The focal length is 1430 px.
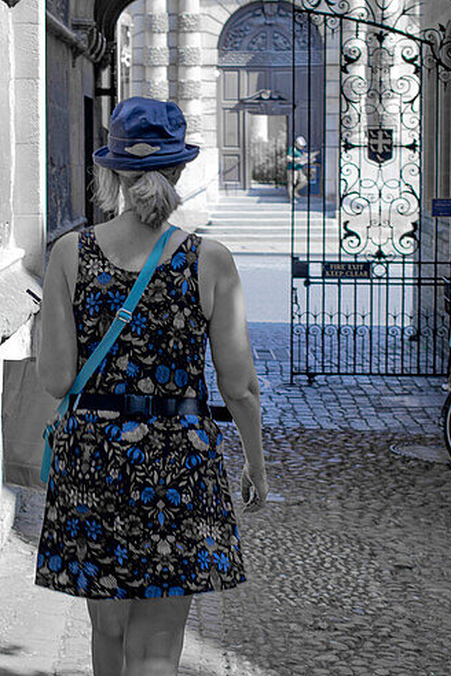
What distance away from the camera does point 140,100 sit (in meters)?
3.52

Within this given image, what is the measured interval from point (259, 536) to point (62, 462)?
3968 millimetres

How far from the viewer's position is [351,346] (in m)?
15.3

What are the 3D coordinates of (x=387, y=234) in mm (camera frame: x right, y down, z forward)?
(3019, -1952, 26981)

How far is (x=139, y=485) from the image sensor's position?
3.41m

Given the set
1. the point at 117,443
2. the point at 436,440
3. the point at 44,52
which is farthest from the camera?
the point at 436,440

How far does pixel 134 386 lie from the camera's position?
11.3 feet

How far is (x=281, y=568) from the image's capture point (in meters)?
6.76

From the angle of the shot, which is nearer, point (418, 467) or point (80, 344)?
point (80, 344)

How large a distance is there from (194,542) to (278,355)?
1121 centimetres

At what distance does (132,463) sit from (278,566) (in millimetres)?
3490

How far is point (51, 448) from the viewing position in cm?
357

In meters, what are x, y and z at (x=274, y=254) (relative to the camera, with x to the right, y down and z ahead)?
(0.92, -1.58, 27.11)

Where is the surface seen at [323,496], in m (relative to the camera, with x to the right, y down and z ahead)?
(0.57, 0.92, 8.41)

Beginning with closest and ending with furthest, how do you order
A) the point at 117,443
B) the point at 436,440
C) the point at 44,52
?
the point at 117,443
the point at 44,52
the point at 436,440

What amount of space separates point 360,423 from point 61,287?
24.7 feet

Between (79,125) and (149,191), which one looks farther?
(79,125)

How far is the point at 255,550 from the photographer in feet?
23.3

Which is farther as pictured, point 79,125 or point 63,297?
point 79,125

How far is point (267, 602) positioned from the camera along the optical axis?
20.4ft

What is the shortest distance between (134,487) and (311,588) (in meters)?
3.18

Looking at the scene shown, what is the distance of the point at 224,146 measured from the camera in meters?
39.7

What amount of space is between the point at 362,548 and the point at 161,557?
3.90m
